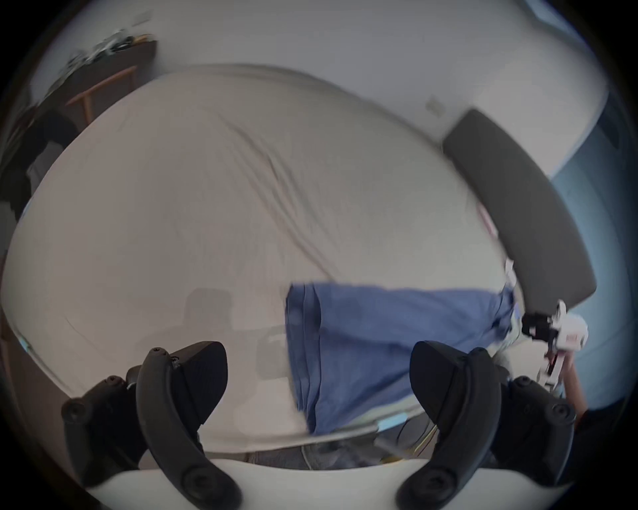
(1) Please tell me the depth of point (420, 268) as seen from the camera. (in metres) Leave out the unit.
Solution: 0.335
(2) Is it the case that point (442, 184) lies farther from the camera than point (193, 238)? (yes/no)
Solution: Yes.
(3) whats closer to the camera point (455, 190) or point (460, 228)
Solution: point (460, 228)
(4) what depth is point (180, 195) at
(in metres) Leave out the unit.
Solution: 0.217
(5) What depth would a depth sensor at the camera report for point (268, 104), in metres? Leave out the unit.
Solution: 0.446
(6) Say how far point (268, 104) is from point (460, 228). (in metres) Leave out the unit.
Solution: 0.749
